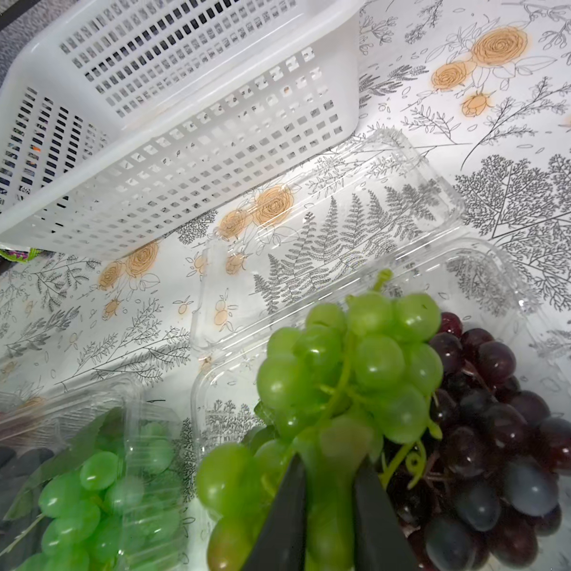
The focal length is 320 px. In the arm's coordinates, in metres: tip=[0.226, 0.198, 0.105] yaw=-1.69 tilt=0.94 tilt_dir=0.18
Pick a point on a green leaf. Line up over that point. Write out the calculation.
Green leaf: pixel (106, 425)
Where the gripper would land: (326, 470)
Gap right in the picture ≈ -0.150 m
Gap up in the picture ≈ 0.014 m
Picture right, in the arm's axes = (cos(yaw), sin(yaw)) = (cos(-1.69), sin(-1.69)) = (-0.119, -0.993)
Picture up, in the arm's axes = (-sin(yaw), cos(yaw)) = (0.993, -0.119)
Move = gap right · picture right + gap up · picture up = -0.150 · (-0.119, -0.993) + 0.014 · (0.993, -0.119) = (0.032, 0.147) m
Goal = tip + move = (0.226, 0.198) + (0.032, 0.147) = (0.258, 0.345) m
Length of the move = √(0.032² + 0.147²) = 0.150 m
Lined up before the move (within 0.02 m)? 0.150 ≥ 0.02, so no
